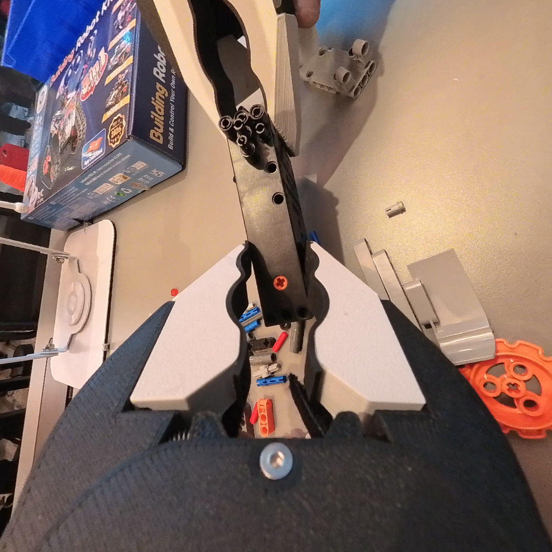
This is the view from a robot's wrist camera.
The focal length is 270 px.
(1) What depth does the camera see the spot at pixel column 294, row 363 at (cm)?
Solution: around 18.7 cm
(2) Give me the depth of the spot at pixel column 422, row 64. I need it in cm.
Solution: around 16.1 cm
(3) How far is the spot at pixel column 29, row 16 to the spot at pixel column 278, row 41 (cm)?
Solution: around 43.8 cm
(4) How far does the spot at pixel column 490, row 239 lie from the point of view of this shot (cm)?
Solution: around 13.3 cm
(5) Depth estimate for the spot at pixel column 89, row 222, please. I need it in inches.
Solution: around 16.1 in
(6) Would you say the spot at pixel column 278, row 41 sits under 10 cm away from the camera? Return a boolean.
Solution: false
